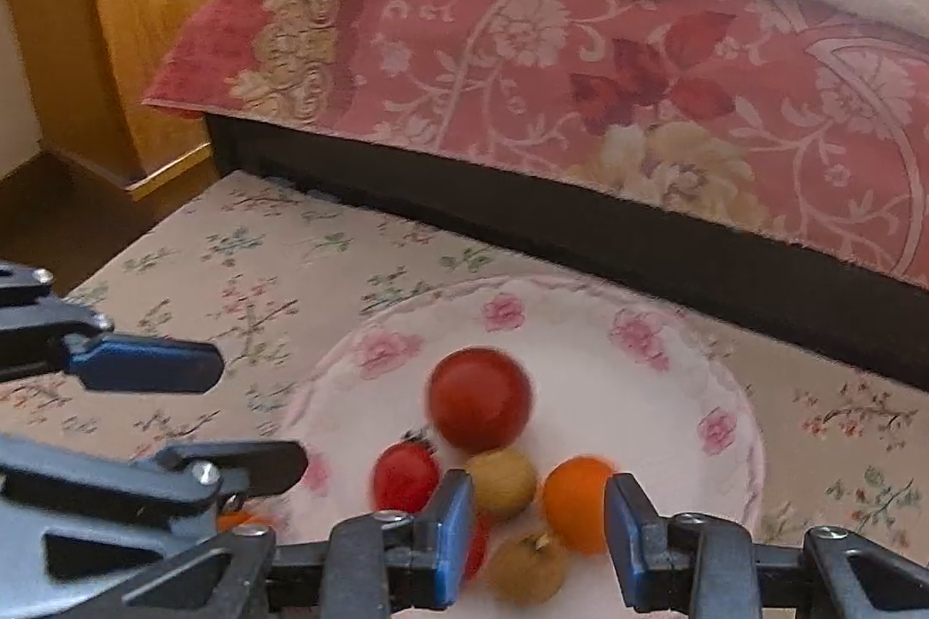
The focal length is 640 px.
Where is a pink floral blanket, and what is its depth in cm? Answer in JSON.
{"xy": [685, 87], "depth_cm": 27.0}
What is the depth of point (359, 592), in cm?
7.2
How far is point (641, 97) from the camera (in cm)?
28.1
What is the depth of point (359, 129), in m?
0.356
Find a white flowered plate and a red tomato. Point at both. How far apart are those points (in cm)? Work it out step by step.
White flowered plate: pixel (628, 388), depth ≈ 26.9 cm
Red tomato: pixel (476, 388), depth ≈ 23.5 cm
Difference across the image ≈ 6.1 cm
Depth difference = 26.9 − 23.5 = 3.4 cm
Distance = √(difference across the image² + depth difference²) = √(6.1² + 3.4²) = 7.0 cm
